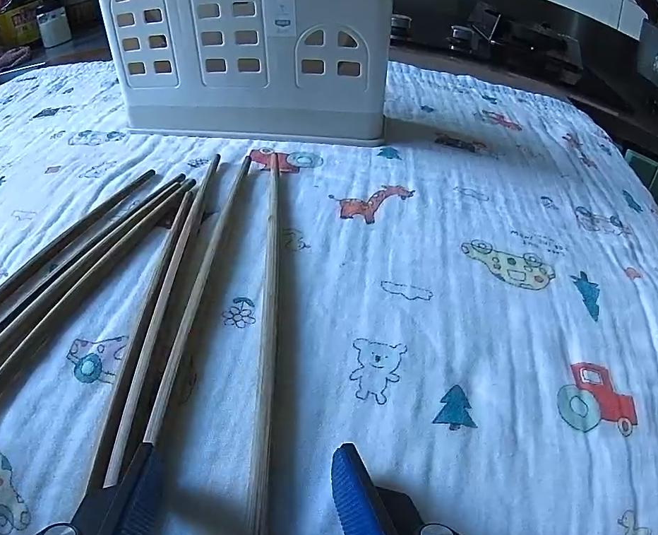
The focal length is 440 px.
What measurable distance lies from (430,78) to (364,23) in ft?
0.710

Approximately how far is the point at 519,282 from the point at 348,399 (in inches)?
4.21

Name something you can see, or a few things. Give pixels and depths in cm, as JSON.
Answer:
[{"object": "white plastic utensil holder", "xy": [244, 42], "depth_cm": 24.0}]

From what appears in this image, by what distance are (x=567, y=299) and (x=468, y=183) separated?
0.322 ft

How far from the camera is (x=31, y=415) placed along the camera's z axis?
122 millimetres

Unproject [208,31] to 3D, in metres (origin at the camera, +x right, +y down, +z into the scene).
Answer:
(-0.065, -0.150, 0.235)

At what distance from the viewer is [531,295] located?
18.8 cm

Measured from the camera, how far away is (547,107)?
41.5 cm

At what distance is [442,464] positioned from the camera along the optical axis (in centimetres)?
12.6

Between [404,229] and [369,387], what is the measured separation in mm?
93

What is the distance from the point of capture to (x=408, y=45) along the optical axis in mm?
617

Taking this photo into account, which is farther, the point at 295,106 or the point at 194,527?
the point at 295,106

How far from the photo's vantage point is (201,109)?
10.79 inches

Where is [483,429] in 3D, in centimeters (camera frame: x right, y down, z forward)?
(5.6, 5.3, 13.7)

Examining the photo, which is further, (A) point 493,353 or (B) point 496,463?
(A) point 493,353

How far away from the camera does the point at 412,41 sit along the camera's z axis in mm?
635

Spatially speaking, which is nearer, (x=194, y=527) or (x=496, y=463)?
(x=194, y=527)

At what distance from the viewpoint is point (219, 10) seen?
226 millimetres
